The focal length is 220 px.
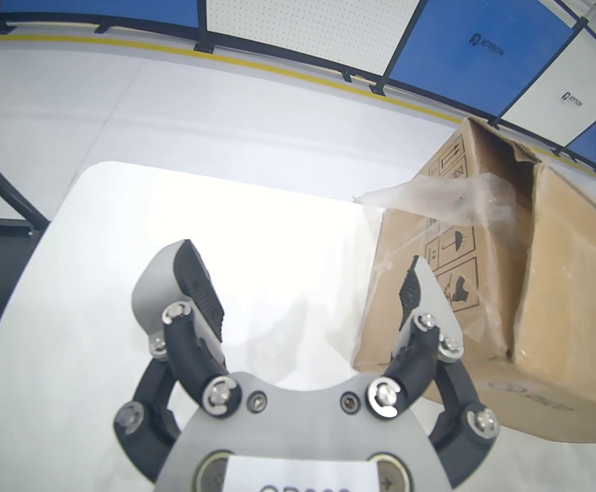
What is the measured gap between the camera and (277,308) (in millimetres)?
242

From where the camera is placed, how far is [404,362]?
72 mm

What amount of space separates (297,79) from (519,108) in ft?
7.799

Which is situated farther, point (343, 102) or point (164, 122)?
point (343, 102)

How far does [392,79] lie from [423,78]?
283 millimetres

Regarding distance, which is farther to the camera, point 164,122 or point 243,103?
point 243,103

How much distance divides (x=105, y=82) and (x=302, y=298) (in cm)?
175.0

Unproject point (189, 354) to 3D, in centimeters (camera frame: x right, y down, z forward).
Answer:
(-3.7, 3.5, 7.1)

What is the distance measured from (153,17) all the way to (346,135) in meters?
1.560

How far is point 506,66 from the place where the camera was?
1.737 metres

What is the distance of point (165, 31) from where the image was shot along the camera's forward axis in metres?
1.455

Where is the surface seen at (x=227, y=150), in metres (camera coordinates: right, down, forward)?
(-0.392, -0.499, 1.147)

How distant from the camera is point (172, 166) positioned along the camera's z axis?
3.329ft

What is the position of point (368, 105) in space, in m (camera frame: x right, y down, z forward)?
(0.529, -1.126, 1.753)

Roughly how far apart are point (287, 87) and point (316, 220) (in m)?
1.695

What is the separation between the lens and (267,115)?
53.89 inches

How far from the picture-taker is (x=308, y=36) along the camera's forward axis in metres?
1.587

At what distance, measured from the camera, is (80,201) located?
0.238m

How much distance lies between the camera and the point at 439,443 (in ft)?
0.202

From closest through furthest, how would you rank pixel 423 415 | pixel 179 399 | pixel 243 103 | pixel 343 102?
1. pixel 179 399
2. pixel 423 415
3. pixel 243 103
4. pixel 343 102

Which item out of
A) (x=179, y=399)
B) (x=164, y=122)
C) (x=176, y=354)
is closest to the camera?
(x=176, y=354)

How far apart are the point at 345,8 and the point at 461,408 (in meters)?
2.222

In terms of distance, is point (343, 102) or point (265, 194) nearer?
point (265, 194)
